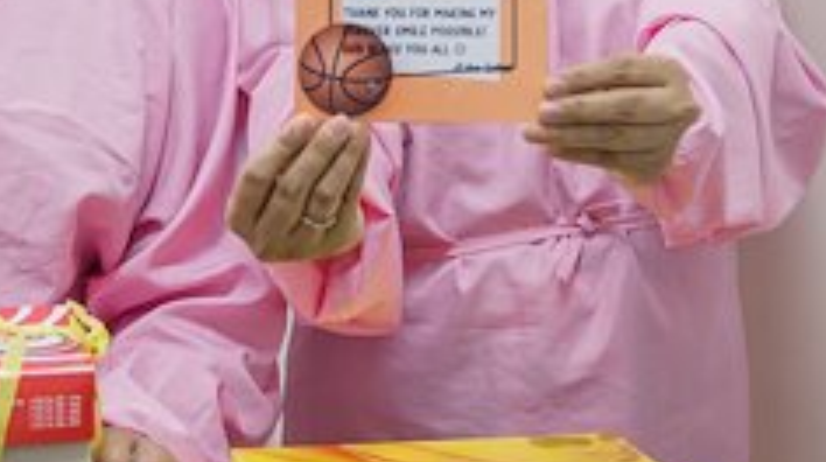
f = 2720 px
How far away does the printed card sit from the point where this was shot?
~1.61 meters

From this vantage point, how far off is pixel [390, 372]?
~1.93 meters

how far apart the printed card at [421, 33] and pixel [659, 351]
~0.42 meters

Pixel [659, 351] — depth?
~1.91 meters

